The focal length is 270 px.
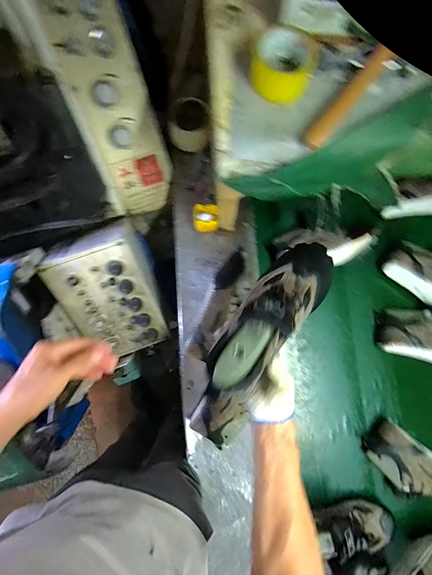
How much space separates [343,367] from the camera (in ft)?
2.46

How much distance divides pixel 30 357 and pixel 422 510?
3.217 feet

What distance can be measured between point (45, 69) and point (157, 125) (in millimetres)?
274

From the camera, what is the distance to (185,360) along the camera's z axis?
2.321ft

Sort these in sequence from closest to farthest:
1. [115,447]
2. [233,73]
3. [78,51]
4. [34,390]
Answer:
[34,390]
[233,73]
[78,51]
[115,447]

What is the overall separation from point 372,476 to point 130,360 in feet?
2.43

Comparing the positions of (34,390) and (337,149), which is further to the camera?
(337,149)

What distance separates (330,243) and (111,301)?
61.5 centimetres

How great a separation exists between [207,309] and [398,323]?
513 millimetres

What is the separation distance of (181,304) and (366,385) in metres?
0.56

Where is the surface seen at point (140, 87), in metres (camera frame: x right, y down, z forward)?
(-0.199, -0.530, 0.712)

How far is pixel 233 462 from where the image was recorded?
0.68 m

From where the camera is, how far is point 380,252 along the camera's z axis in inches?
34.08

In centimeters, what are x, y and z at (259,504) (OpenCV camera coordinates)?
(6.2, 31.1, 38.5)

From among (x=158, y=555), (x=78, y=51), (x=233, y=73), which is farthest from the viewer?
(x=78, y=51)

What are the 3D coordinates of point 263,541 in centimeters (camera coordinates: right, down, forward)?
(6.3, 33.6, 35.6)

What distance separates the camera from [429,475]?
63.8cm

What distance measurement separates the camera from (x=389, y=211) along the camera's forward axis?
0.79m

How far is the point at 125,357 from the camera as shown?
83.7 cm

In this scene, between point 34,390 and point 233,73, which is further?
point 233,73

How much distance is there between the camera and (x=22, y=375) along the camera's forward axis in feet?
1.13

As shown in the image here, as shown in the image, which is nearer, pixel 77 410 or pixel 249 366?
pixel 249 366

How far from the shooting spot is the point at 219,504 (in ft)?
2.16
